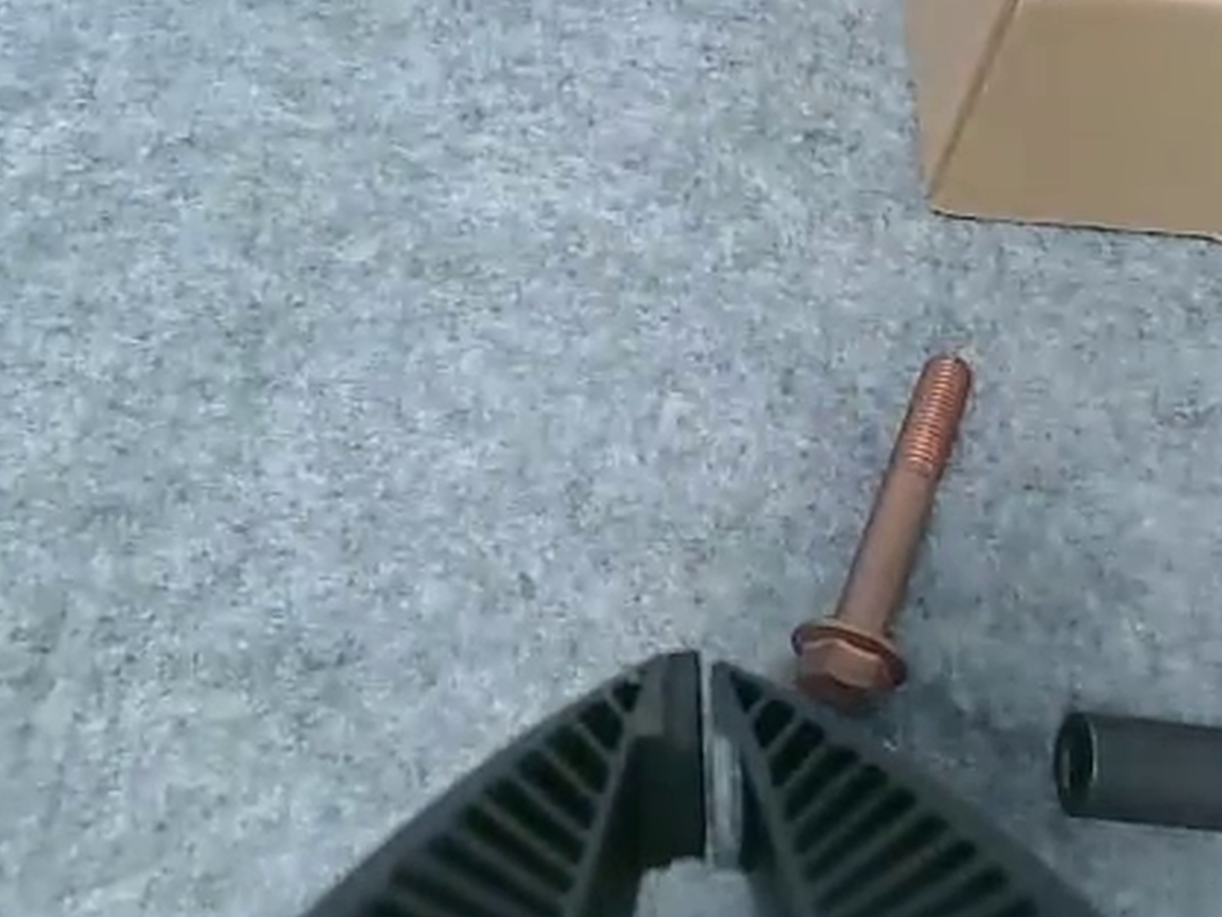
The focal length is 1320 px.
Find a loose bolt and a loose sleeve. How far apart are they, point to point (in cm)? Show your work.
Loose bolt: pixel (898, 531), depth ~ 23.9 cm
Loose sleeve: pixel (1167, 774), depth ~ 22.2 cm
Gap across the image ~ 5.9 cm
Depth gap = 23.9 - 22.2 = 1.7 cm
Distance = sqrt(gap across the image**2 + depth gap**2) = sqrt(5.9**2 + 1.7**2) = 6.1 cm
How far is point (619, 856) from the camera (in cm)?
11.1
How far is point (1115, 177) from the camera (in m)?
0.273
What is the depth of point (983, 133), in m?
0.259
